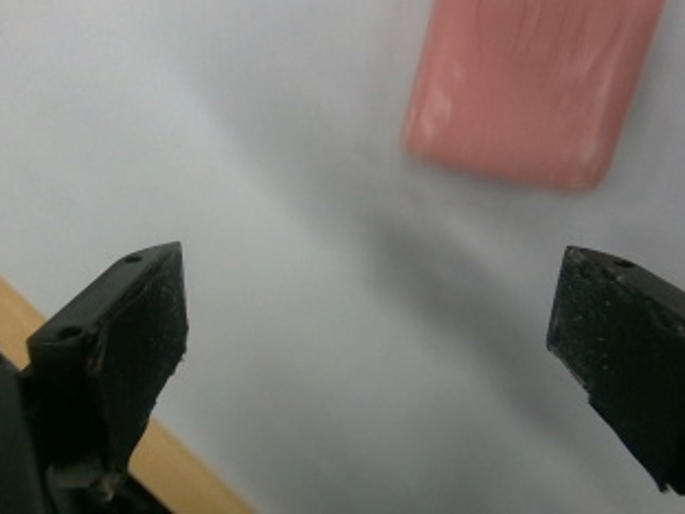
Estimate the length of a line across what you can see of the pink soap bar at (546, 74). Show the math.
Real span ≈ 5.2 cm
Edges: (423, 44), (632, 96)
Span in the image = √((632 − 423)² + (96 − 44)²) = 215 px
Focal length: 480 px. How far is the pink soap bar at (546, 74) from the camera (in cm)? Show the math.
Depth = focal length × real span / span in the image = 480 × 5.2 / 215 = 11.6 cm
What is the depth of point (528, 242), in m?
0.151
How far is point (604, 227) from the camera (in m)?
0.147
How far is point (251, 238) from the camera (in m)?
0.165
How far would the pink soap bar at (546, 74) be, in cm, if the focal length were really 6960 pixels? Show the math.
Depth = focal length × real span / span in the image = 6960 × 5.2 / 215 = 168.3 cm
